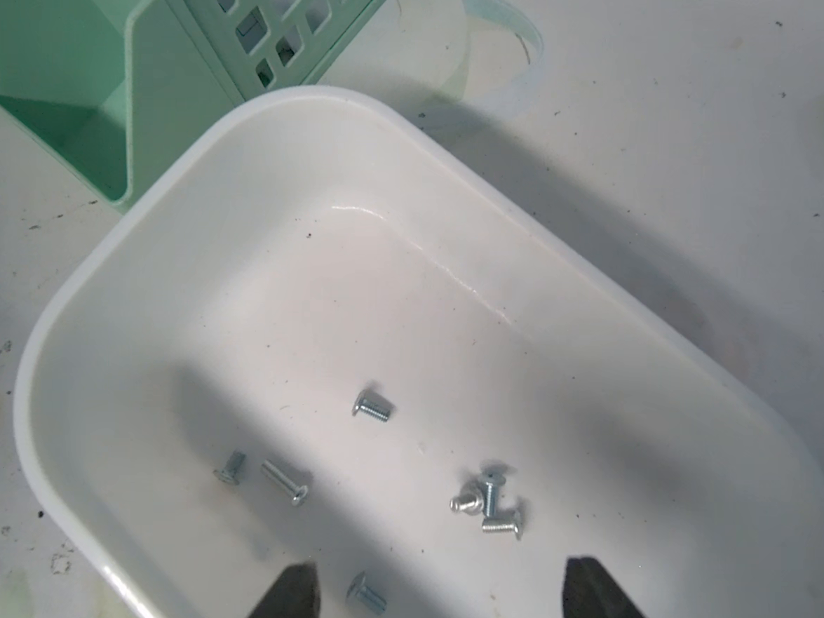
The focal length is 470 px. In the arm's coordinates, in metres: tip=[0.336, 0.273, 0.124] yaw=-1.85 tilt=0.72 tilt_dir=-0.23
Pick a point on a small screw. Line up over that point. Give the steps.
Small screw: pixel (359, 590)
Going straight down, the gripper lands at: (437, 503)
Gap right in the image ≈ -0.033 m
Gap up in the image ≈ -0.033 m
Image right, in the arm's axes = (cos(yaw), sin(yaw)) = (cos(-1.85), sin(-1.85)) = (-0.276, -0.961)
Image up, in the arm's axes = (-sin(yaw), cos(yaw)) = (0.961, -0.276)
Move = gap right × image right + gap up × image up = -0.033 × (-0.276, -0.961) + (-0.033) × (0.961, -0.276) = (-0.023, 0.041) m
New position = tip + move = (0.336, 0.273) + (-0.023, 0.041) = (0.313, 0.314) m
Length of the move = √((-0.023)² + 0.041²) = 0.047 m
Lined up already (within 0.02 m)? 0.047 ≥ 0.02, so no
